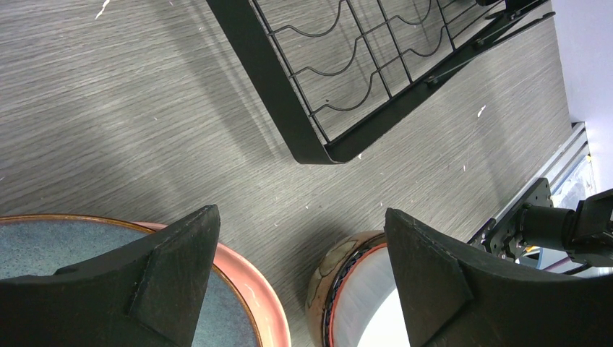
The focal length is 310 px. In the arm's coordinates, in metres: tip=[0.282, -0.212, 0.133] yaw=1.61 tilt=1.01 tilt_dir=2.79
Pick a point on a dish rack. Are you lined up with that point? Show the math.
Dish rack: at (335, 108)
Going straight down, the gripper lands at: (226, 200)
Error right in the image ≈ 0.087 m
Error up in the image ≈ 0.080 m
Image right, in the arm's axes = (cos(yaw), sin(yaw)) = (cos(1.61), sin(1.61)) = (-0.039, 0.999)
Image up, in the arm's axes = (-sin(yaw), cos(yaw)) = (-0.999, -0.039)
Move = error right · image right + error up · image up = 0.087 · (-0.039, 0.999) + 0.080 · (-0.999, -0.039) = (-0.083, 0.084) m
Goal = tip + move = (0.282, -0.212) + (-0.083, 0.084) = (0.199, -0.128) m
Distance to move = √((-0.083)² + 0.084²) = 0.118 m
Lined up (within 0.02 m)? 0.118 ≥ 0.02, so no
